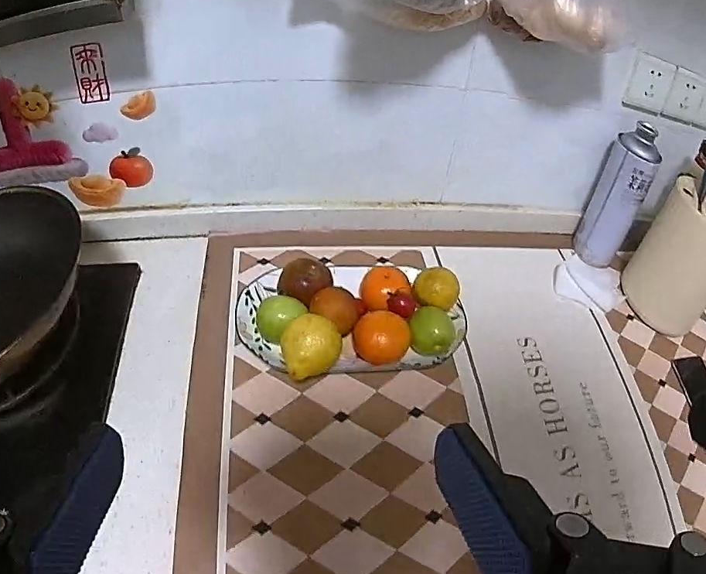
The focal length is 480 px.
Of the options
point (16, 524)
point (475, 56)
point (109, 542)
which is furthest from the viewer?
point (475, 56)

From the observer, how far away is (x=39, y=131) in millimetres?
505

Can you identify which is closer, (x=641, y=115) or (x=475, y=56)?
(x=475, y=56)

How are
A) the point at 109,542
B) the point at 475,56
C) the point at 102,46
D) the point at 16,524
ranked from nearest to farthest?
the point at 16,524
the point at 109,542
the point at 102,46
the point at 475,56

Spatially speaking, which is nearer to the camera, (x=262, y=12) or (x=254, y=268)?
(x=262, y=12)

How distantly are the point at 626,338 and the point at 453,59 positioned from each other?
456 millimetres

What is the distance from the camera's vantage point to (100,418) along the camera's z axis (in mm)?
443

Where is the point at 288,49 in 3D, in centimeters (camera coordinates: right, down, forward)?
(-6.7, -27.7, 50.1)

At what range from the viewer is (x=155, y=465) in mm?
425

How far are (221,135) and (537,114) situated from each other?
437 mm

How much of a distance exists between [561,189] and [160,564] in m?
0.75

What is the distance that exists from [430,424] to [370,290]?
0.562ft

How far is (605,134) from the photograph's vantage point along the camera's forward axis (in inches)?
25.21

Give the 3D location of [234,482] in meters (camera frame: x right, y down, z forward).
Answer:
(-0.111, 0.192, 0.426)

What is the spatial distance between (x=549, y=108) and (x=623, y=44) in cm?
16.8

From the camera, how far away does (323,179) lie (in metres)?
0.65

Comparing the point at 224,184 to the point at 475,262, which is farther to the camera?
the point at 475,262

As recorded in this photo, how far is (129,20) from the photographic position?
1.421 feet

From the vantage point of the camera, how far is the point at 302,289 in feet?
1.77

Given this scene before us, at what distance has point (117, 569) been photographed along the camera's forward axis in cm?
34.3

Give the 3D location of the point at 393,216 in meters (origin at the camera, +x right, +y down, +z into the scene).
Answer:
(0.061, -0.104, 0.696)

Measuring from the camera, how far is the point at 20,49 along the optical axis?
1.370 feet

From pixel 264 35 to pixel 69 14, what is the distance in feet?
0.72
